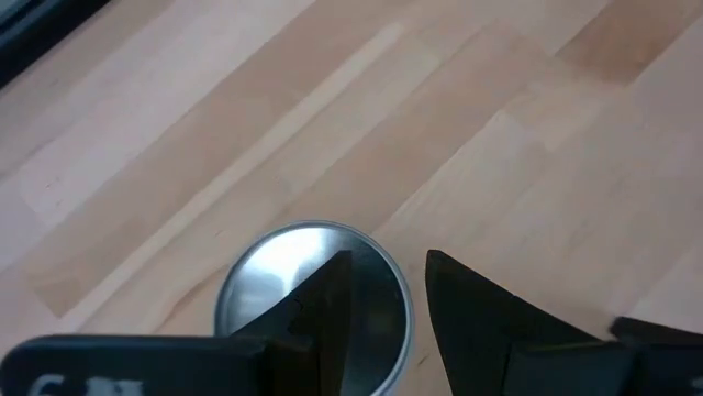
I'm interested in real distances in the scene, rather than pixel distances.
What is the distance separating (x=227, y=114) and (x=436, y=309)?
0.627ft

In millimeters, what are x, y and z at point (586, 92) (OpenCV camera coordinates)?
(151, -71, 230)

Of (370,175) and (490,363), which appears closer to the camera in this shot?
(490,363)

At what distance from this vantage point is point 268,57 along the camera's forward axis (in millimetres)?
236

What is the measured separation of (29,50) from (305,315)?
28.8 cm

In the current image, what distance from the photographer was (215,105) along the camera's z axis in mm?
231

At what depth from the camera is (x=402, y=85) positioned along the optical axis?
23.2cm

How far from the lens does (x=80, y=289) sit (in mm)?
214

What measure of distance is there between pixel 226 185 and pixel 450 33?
178 millimetres

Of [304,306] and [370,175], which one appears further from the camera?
[370,175]

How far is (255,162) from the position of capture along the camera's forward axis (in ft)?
0.739

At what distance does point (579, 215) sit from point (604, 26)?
130 millimetres

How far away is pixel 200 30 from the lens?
0.783 feet

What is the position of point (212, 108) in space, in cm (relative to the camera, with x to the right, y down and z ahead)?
(-9.3, -6.1, 23.1)

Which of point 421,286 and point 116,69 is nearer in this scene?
point 421,286

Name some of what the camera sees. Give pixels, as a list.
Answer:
- lone can (280,288)

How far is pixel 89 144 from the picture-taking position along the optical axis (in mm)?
227

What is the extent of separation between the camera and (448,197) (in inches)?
8.71
